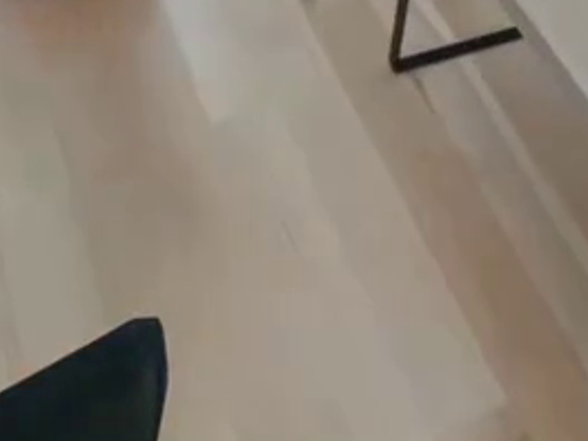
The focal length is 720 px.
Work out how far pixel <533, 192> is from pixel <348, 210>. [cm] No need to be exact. approximately 12 cm
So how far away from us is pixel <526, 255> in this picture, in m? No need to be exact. approximately 0.43 m
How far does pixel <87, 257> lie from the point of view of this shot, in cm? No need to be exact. approximately 43 cm
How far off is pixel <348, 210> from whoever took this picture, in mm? approximately 443 mm
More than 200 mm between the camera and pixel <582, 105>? yep
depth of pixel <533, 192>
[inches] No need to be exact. approximately 18 in
